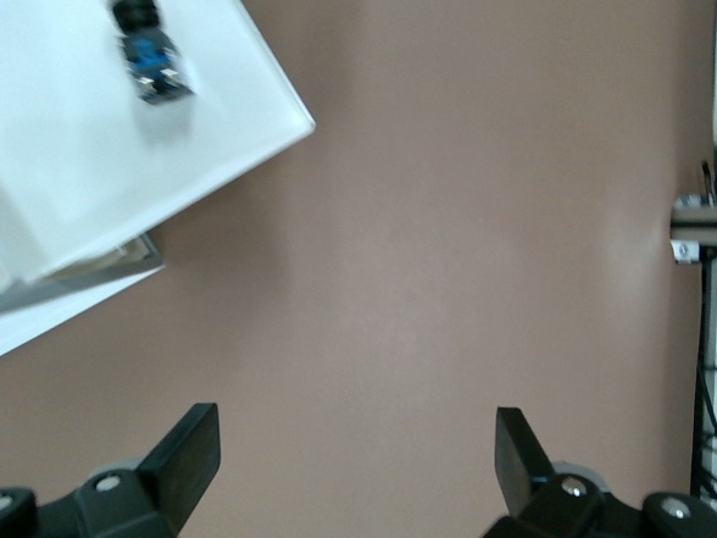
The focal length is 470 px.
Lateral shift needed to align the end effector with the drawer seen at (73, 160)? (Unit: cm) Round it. The lateral move that lines the hand up with the drawer seen at (73, 160) is 21 cm left.
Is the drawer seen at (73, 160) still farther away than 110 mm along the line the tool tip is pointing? yes
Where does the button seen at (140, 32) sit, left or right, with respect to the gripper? Relative to the end effector, the button seen at (140, 32) falls on the left.
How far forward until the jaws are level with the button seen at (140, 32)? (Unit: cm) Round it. Along the gripper's pointing direction, the button seen at (140, 32) lies ahead of the fingertips by 16 cm.
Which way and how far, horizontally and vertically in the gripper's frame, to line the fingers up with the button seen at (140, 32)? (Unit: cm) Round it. The alignment correction needed for the button seen at (140, 32) in the gripper's frame is 15 cm left and 18 cm up.
